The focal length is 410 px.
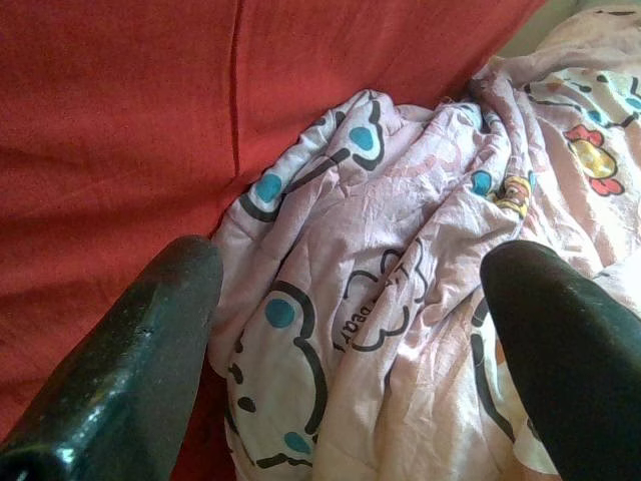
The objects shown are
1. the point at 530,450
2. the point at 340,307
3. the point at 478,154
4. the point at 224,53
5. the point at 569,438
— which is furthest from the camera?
the point at 478,154

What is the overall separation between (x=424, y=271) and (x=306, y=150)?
14.9 cm

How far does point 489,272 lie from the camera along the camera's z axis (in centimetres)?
9.9

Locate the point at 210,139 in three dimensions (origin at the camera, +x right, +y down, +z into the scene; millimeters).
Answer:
(-60, -55, 219)

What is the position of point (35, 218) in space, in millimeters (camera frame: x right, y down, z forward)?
(-114, -9, 160)

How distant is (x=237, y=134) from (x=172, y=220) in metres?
0.07

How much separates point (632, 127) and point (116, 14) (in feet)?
2.32

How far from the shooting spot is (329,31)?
254 millimetres

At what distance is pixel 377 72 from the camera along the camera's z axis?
394 millimetres

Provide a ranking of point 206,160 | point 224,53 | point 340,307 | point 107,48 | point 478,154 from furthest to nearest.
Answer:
point 478,154 > point 340,307 > point 206,160 > point 224,53 > point 107,48

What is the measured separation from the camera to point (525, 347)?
0.270 feet

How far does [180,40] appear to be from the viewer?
0.529 feet

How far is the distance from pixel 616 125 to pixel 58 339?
735 millimetres

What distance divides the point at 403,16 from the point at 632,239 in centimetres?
34.8

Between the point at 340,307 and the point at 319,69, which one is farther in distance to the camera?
the point at 340,307

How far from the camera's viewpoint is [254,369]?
0.37m

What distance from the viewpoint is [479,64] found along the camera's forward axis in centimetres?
60.5

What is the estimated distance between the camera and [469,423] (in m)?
0.30

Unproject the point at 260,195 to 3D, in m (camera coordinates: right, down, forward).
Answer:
(-0.053, -0.038, 0.346)

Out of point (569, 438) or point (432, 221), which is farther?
point (432, 221)

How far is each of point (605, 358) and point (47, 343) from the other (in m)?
0.27

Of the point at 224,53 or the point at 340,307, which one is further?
the point at 340,307

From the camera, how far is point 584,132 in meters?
0.56
